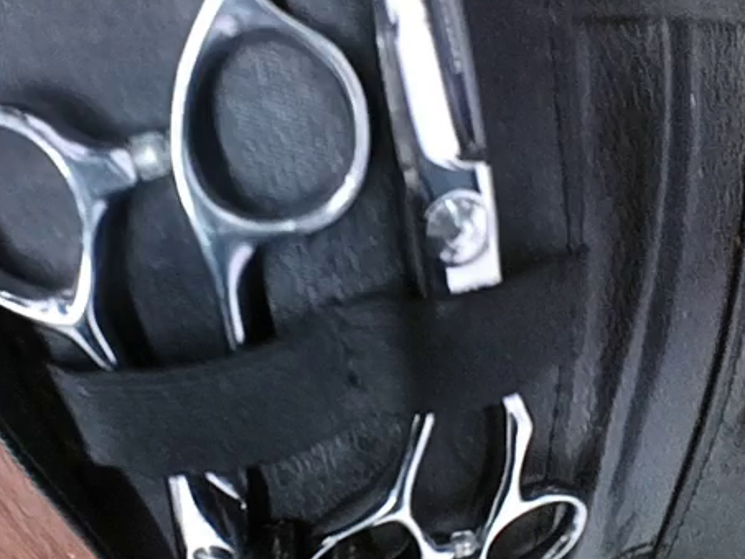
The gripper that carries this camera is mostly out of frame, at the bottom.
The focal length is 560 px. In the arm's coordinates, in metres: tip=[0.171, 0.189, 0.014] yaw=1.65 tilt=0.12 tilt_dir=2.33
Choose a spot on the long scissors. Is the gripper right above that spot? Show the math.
Long scissors: pixel (208, 503)
Going straight down, the gripper lands at: (312, 548)
Offset right in the picture ≈ -0.015 m
Offset up in the picture ≈ 0.021 m
Picture right, in the arm's axes = (cos(yaw), sin(yaw)) = (cos(1.65), sin(1.65)) = (-0.079, 0.997)
Picture up, in the arm's axes = (-sin(yaw), cos(yaw)) = (-0.997, -0.079)
Move = offset right · picture right + offset up · picture up = -0.015 · (-0.079, 0.997) + 0.021 · (-0.997, -0.079) = (-0.020, -0.017) m
New position = tip + move = (0.171, 0.189) + (-0.020, -0.017) = (0.151, 0.172) m
Length of the move = √((-0.020)² + (-0.017)²) = 0.026 m
Lined up (within 0.02 m)? 0.026 ≥ 0.02, so no
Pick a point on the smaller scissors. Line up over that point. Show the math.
Smaller scissors: pixel (513, 507)
Going straight down, the gripper lands at: (312, 548)
Offset right in the picture ≈ 0.035 m
Offset up in the picture ≈ 0.010 m
Picture right, in the arm's axes = (cos(yaw), sin(yaw)) = (cos(1.65), sin(1.65)) = (-0.079, 0.997)
Picture up, in the arm's axes = (-sin(yaw), cos(yaw)) = (-0.997, -0.079)
Move = offset right · picture right + offset up · picture up = 0.035 · (-0.079, 0.997) + 0.010 · (-0.997, -0.079) = (-0.013, 0.034) m
New position = tip + move = (0.171, 0.189) + (-0.013, 0.034) = (0.158, 0.223) m
Length of the move = √((-0.013)² + 0.034²) = 0.036 m
Lined up before moving (within 0.02 m)? 0.036 ≥ 0.02, so no
